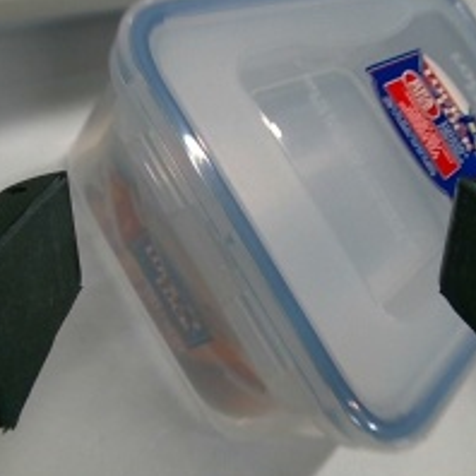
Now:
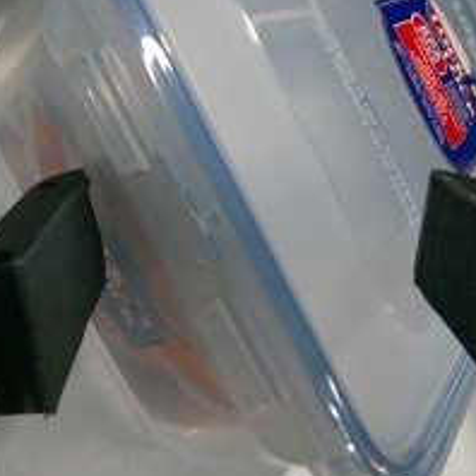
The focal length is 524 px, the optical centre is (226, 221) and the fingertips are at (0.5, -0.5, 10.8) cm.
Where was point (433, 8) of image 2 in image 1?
[428, 63]
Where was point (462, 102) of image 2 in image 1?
[457, 138]
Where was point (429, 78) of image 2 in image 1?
[420, 122]
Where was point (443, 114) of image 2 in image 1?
[435, 150]
